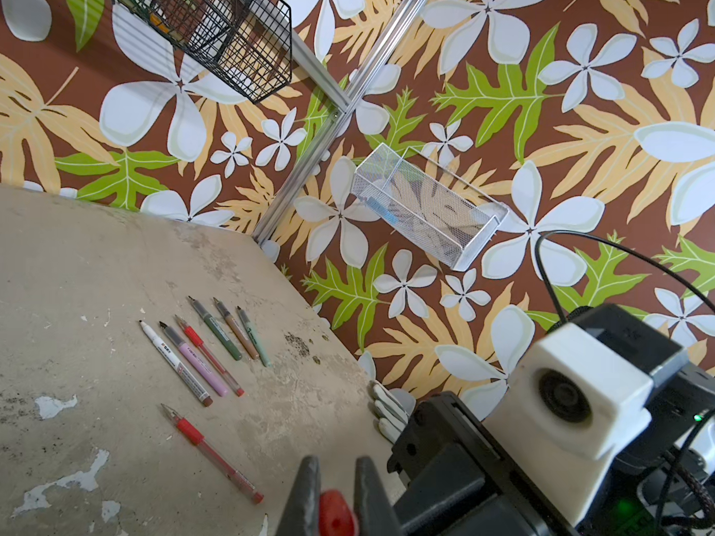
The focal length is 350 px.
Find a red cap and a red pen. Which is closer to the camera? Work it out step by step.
Red cap: pixel (338, 524), depth ≈ 7.3 cm
Red pen: pixel (190, 432), depth ≈ 35.3 cm
Compare the depths: 7.3 < 35.3
Answer: red cap
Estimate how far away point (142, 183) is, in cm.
62.9
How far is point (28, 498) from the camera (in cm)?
24.1
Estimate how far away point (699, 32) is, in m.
0.561
